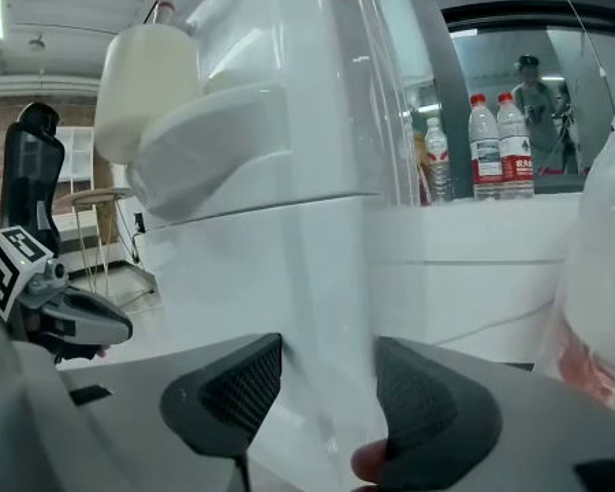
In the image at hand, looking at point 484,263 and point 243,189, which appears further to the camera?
point 484,263

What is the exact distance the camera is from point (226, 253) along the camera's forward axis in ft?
0.425

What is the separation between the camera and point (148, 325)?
2.601ft

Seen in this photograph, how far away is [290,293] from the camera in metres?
0.110

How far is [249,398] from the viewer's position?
83 millimetres

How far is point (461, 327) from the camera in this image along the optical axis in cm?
29.8

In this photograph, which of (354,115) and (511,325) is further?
(511,325)

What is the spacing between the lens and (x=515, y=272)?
23.3 centimetres

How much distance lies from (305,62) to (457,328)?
0.423 meters

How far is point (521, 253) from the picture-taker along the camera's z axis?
22.5 centimetres

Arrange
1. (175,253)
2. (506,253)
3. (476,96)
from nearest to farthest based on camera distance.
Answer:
1. (175,253)
2. (506,253)
3. (476,96)

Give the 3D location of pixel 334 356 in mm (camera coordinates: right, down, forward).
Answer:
(14, 60, 105)

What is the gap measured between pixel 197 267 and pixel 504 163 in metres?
0.519

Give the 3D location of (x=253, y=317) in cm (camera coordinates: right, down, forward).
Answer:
(-3.4, 4.5, 12.8)

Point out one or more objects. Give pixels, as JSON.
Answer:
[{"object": "cup", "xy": [148, 79]}]

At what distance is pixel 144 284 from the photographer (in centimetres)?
143.7

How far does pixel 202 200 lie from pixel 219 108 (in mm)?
61

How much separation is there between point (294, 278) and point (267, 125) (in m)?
0.081
